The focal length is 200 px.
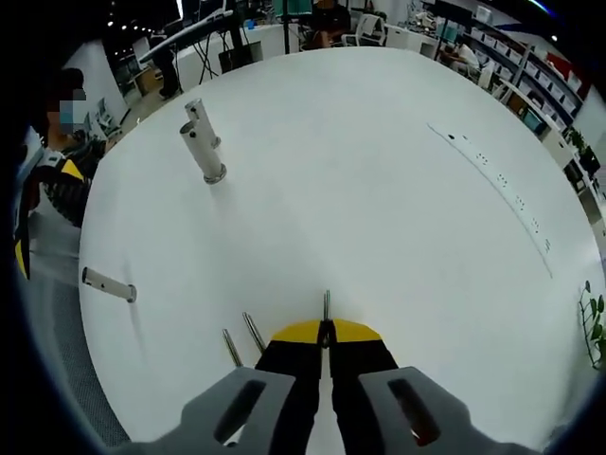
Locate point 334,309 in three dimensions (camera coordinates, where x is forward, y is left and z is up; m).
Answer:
(0.126, -0.013, -0.051)

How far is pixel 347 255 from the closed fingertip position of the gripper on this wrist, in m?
0.052

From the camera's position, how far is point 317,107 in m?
0.230

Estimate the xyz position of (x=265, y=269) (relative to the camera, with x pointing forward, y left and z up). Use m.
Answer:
(0.138, 0.035, -0.027)

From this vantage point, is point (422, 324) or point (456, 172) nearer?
point (422, 324)

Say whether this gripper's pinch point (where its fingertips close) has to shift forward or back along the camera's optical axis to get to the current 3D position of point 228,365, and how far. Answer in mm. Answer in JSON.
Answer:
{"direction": "back", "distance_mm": 18}

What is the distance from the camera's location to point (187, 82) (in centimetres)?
121.1

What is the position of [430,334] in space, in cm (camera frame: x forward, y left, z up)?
(11.4, -8.3, -7.3)

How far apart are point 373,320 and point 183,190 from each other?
0.212 metres

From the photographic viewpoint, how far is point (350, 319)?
12.3 centimetres

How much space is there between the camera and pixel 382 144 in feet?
0.639

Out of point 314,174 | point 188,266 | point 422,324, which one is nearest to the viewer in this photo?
point 422,324

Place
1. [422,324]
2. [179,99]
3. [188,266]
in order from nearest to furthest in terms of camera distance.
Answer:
[422,324] → [188,266] → [179,99]

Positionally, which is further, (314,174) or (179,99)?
(179,99)

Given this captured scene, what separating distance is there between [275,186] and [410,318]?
0.152 meters

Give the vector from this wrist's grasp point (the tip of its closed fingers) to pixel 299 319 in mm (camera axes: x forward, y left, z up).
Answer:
(-3, 14, 4)

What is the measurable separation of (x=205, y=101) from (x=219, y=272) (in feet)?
1.064

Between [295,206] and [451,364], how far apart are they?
179mm

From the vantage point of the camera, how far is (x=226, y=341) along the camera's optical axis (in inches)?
4.51

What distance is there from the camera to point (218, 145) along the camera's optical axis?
0.662 feet

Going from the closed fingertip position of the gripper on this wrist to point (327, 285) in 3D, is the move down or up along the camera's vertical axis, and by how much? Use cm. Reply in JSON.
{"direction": "up", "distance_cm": 2.6}

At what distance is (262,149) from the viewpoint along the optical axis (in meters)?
0.193

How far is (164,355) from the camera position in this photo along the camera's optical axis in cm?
10.4

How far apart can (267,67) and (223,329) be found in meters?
0.487

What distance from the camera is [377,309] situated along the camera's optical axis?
4.90 inches

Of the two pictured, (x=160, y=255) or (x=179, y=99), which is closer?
(x=160, y=255)

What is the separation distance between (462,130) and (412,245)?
244 mm
